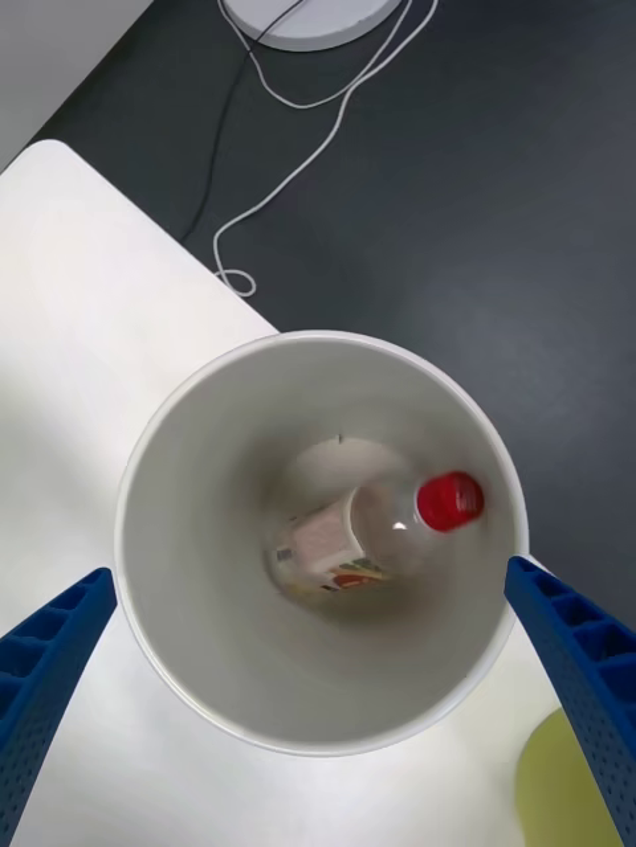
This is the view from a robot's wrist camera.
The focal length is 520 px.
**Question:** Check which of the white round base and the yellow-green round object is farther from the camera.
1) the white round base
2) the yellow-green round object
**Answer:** 1

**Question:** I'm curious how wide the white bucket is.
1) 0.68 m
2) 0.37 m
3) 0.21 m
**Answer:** 3

